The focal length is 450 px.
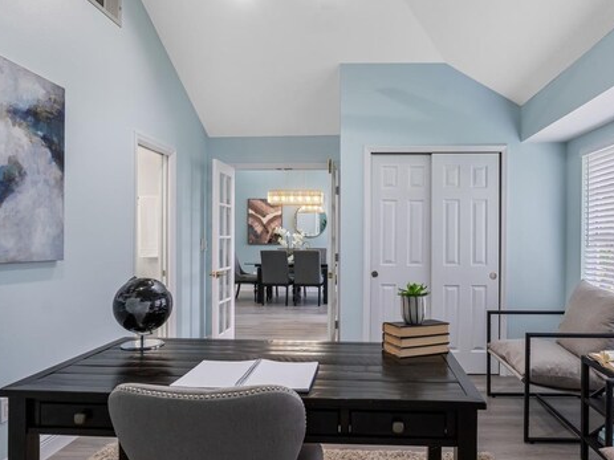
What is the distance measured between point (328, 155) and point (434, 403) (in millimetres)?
3919

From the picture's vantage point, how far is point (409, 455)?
8.08 feet

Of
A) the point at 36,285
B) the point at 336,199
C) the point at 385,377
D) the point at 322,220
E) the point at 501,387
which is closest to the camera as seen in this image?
the point at 385,377

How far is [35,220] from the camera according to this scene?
2.48m

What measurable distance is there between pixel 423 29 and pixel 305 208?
5.95 metres

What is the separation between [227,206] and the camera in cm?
522

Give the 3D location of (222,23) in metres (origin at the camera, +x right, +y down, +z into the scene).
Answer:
(-0.68, -1.69, 3.80)

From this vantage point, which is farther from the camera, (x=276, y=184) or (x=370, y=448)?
(x=276, y=184)

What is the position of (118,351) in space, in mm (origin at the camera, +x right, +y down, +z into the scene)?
(-784, 513, 1977)

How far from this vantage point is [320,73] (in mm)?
4169

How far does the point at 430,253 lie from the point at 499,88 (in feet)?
5.03

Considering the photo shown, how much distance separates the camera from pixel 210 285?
493 cm

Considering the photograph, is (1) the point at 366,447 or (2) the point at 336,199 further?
(2) the point at 336,199

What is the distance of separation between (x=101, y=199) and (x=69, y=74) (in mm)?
776

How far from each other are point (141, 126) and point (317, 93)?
167 cm

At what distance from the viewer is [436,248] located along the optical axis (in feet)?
12.8

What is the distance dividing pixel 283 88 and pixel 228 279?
7.27 ft

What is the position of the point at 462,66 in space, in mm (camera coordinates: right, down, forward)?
(1308, -1373, 3721)

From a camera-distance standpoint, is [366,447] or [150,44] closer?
[366,447]

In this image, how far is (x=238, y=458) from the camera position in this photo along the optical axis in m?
1.09

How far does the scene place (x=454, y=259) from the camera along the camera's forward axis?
3899 millimetres

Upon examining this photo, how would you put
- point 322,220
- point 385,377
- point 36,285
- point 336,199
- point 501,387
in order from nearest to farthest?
point 385,377 → point 36,285 → point 501,387 → point 336,199 → point 322,220

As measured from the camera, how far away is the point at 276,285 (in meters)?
8.11
